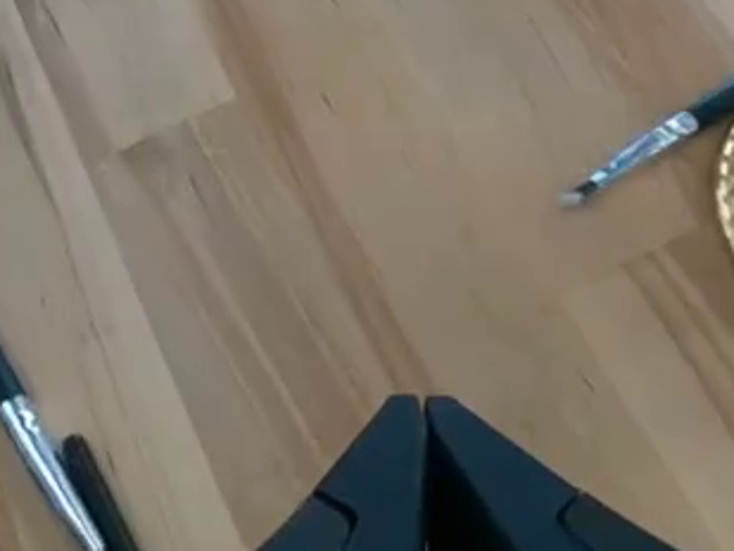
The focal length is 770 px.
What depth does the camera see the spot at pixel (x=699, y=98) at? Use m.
The camera is 0.20 metres from the spot at pixel (x=699, y=98).

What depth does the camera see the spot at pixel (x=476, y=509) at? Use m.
The camera is 0.07 metres from the spot at pixel (x=476, y=509).

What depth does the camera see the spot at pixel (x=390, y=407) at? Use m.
The camera is 0.10 metres from the spot at pixel (x=390, y=407).

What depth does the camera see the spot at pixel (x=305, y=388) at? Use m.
The camera is 0.18 metres from the spot at pixel (x=305, y=388).

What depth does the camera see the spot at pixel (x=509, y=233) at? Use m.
The camera is 0.19 metres from the spot at pixel (x=509, y=233).

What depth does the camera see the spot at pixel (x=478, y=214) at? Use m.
The camera is 0.19 metres from the spot at pixel (x=478, y=214).

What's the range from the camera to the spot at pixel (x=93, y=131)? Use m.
I'd estimate 0.20 metres.

